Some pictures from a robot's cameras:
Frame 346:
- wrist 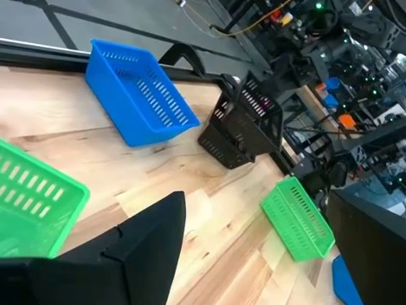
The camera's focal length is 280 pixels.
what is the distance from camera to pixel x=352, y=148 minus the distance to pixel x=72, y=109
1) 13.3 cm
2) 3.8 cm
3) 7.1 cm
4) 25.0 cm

4)

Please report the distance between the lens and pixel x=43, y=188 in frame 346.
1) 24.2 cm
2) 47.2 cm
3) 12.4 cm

1)

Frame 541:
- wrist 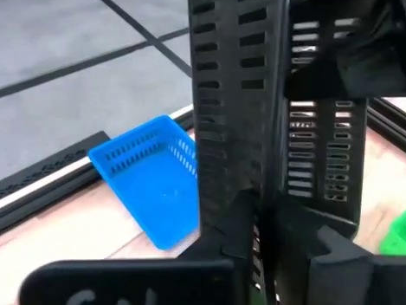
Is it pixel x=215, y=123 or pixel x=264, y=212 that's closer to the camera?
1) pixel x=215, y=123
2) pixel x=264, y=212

2)

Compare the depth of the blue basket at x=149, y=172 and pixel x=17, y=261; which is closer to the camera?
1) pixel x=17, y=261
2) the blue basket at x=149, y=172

1)

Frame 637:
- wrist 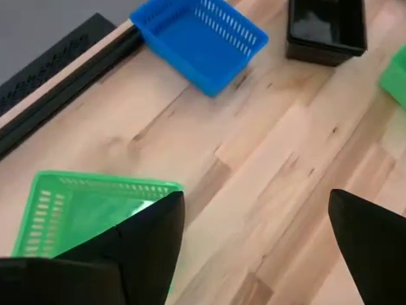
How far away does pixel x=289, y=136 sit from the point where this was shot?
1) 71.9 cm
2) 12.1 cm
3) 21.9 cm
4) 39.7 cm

4)

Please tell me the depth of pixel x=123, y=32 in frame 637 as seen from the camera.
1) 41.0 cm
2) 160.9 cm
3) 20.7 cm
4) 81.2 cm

1)

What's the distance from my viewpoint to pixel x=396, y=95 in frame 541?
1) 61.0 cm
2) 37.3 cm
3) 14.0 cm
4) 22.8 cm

3)

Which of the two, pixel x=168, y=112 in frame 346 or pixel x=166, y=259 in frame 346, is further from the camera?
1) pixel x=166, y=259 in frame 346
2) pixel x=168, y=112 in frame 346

2)

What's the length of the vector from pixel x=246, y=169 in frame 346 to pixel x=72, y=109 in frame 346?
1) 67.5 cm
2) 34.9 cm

2)

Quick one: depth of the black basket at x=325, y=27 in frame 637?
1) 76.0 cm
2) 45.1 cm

2)

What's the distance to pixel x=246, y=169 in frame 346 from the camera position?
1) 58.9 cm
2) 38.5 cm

1)

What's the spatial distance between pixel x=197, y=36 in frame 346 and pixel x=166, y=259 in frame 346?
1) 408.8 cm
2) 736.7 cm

1)

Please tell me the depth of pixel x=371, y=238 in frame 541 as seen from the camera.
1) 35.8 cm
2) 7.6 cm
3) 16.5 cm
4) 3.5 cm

1)

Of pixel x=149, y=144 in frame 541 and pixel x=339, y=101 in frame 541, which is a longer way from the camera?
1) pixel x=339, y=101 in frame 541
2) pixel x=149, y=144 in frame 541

2)

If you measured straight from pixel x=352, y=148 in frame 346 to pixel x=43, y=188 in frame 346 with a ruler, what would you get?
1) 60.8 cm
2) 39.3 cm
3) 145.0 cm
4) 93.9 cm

1)

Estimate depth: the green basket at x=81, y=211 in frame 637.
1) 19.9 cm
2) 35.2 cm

2)

